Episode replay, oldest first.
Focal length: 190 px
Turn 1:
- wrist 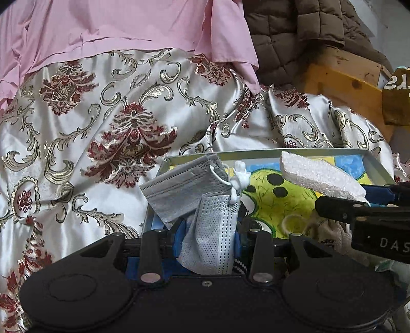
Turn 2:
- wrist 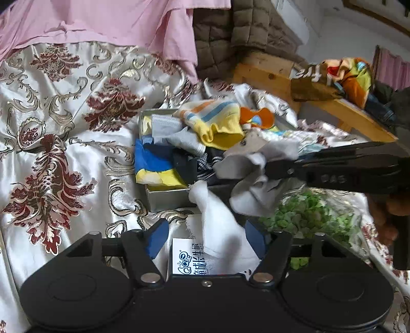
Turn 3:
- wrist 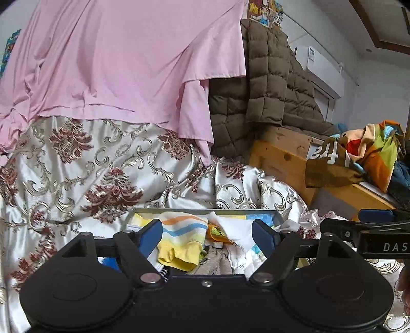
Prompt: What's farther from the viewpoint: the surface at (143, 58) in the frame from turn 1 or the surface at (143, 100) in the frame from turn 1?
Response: surface at (143, 58) in the frame from turn 1

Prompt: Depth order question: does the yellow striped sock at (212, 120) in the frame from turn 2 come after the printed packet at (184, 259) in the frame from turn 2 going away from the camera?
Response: yes

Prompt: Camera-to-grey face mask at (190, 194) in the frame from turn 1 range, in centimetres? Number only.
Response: 12.7

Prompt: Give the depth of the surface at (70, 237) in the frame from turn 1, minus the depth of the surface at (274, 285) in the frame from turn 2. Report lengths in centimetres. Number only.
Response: 13.2

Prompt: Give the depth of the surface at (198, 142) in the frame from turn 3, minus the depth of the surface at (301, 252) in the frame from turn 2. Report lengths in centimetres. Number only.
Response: 62.2

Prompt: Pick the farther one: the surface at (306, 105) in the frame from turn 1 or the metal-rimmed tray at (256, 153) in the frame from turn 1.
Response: surface at (306, 105) in the frame from turn 1

